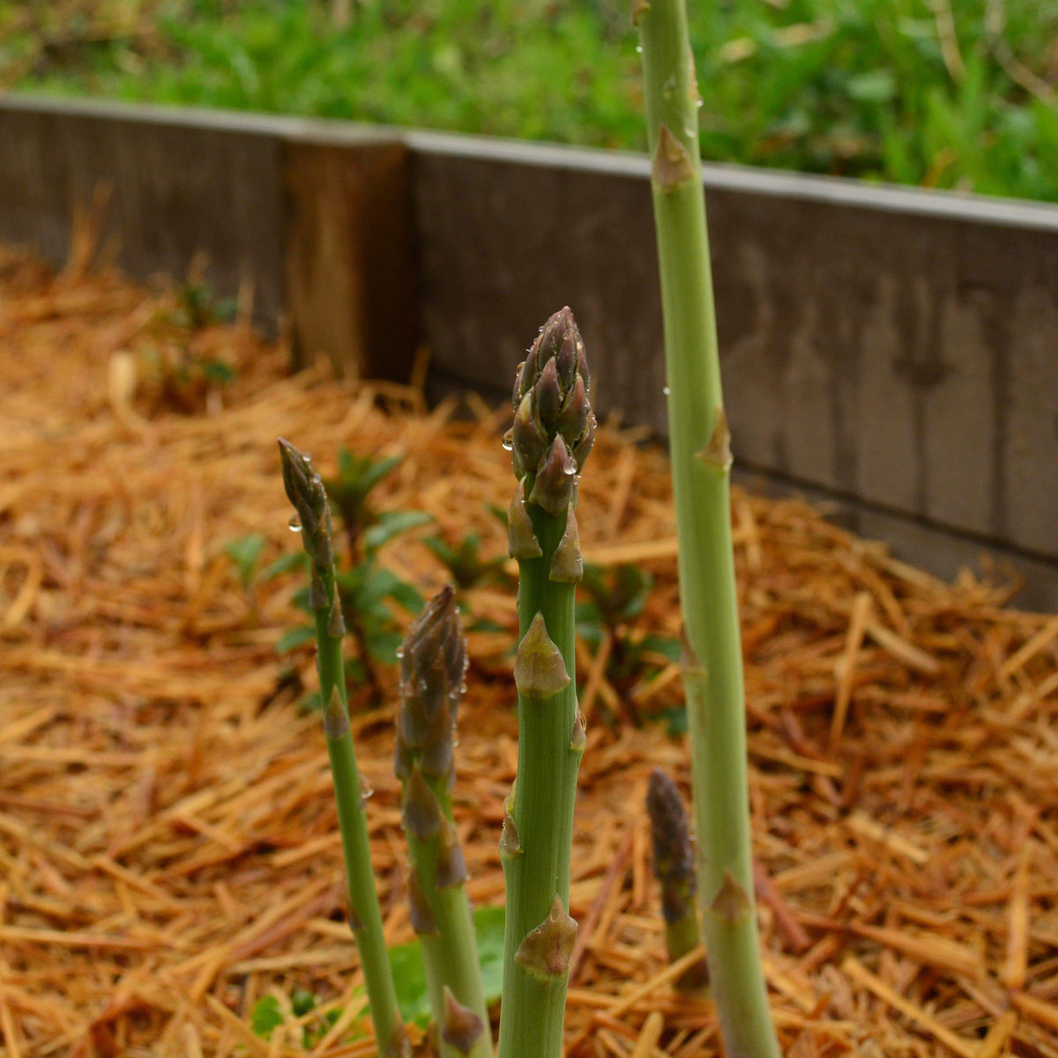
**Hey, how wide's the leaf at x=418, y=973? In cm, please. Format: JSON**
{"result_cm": 2.3}

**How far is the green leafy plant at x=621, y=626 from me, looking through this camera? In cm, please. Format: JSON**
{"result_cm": 66.8}

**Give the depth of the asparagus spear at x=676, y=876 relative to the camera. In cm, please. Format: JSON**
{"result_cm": 46.9}

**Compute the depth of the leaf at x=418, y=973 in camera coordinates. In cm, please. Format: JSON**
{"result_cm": 47.0}

